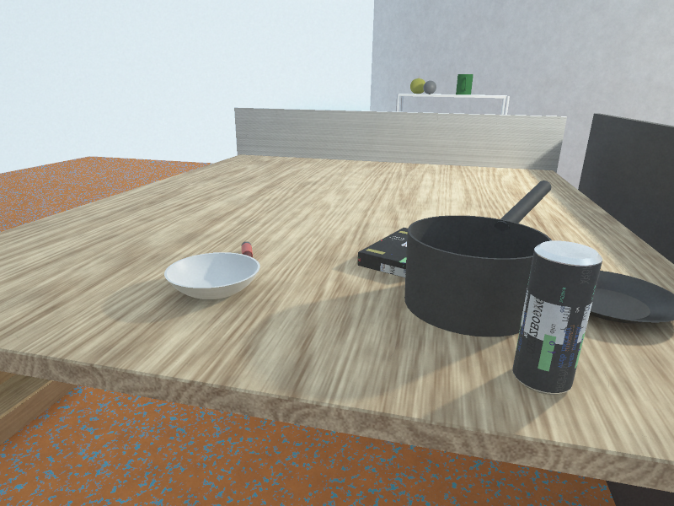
From the viewpoint of this photo, the can at pixel (555, 315) is 37.9cm away.
Of the point at (103, 481) and the point at (414, 250), the one nearer the lens is the point at (414, 250).
The bowl at pixel (212, 274) is at a depth of 63.7cm.
